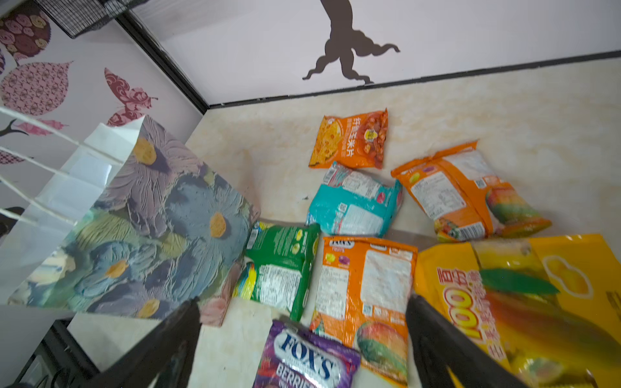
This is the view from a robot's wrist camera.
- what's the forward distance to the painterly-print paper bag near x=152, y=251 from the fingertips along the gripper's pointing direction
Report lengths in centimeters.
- Around 13.6 centimeters.
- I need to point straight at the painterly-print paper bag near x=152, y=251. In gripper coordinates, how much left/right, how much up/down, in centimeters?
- Left by 17.4 centimeters, down by 9.5 centimeters.
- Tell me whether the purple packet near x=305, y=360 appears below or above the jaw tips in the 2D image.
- Below.
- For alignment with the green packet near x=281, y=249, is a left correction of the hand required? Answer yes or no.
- Yes.
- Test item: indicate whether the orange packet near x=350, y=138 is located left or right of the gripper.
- Right.
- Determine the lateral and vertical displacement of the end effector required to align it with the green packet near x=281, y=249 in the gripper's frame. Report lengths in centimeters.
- Left by 3.1 centimeters, down by 17.2 centimeters.
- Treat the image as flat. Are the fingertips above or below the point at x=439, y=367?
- Above.
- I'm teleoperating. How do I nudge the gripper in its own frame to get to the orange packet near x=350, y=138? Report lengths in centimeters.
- Right by 10.5 centimeters, down by 3.4 centimeters, forward by 37.4 centimeters.
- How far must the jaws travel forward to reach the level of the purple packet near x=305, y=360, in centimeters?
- Around 9.2 centimeters.
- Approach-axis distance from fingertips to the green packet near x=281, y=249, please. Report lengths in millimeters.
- Around 221 millimeters.
